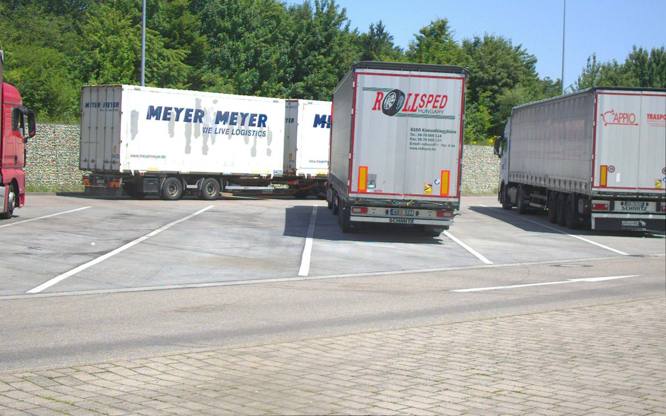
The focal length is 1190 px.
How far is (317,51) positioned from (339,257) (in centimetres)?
3849

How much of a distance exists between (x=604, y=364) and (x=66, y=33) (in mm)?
46077

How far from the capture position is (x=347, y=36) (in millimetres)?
62884

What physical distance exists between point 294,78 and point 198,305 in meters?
46.5

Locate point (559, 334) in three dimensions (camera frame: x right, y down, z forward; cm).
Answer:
(211, 120, 1094)

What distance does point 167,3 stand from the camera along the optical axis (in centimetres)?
5494

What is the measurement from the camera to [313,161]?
158 ft

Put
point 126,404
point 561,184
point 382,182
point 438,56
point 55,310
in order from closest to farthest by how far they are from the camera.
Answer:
point 126,404 → point 55,310 → point 382,182 → point 561,184 → point 438,56

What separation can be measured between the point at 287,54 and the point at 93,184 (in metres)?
17.0

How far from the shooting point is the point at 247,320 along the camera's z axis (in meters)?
12.6

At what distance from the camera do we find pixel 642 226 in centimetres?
3222

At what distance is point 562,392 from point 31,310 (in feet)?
24.3

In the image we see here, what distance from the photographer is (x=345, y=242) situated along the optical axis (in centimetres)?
2600

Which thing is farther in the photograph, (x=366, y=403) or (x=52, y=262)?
(x=52, y=262)

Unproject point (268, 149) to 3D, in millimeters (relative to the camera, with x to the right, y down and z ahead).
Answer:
(-2429, -2092, 46337)

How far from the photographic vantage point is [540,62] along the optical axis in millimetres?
73124

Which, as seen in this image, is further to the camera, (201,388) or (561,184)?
(561,184)

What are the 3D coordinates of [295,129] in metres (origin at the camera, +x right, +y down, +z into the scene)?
(-1.45, -2.99, 48.12)

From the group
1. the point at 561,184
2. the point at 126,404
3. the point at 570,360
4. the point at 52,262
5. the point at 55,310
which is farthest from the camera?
the point at 561,184

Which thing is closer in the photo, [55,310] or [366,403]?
[366,403]

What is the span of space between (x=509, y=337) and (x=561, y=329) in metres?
0.83

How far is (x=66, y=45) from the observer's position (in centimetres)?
5230

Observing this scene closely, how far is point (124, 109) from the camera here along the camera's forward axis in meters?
41.9
